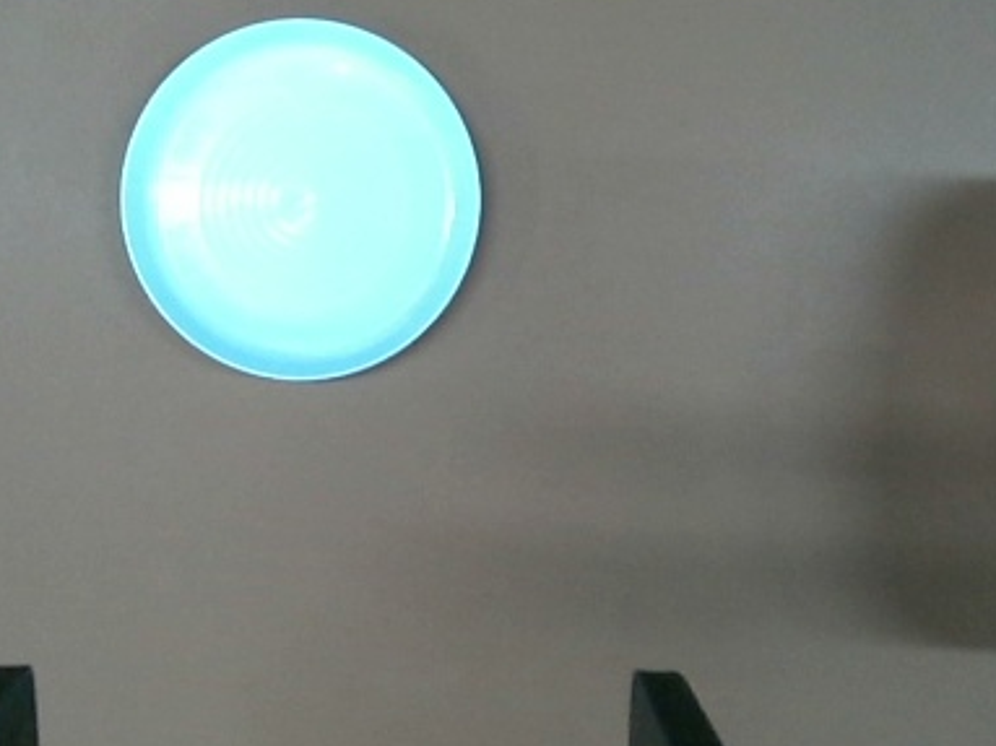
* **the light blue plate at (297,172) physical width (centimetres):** 18.6
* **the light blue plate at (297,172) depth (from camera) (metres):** 0.527
